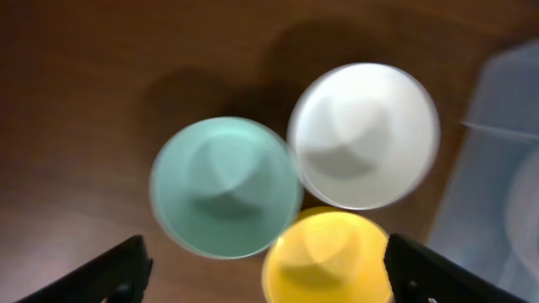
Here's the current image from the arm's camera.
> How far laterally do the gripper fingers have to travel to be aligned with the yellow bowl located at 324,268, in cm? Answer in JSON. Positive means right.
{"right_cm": 5.8}
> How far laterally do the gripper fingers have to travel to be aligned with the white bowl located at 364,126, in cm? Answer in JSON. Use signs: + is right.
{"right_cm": 9.2}
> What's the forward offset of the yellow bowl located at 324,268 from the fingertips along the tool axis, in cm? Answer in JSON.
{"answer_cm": 13.5}
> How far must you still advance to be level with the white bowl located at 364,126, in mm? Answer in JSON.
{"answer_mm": 181}
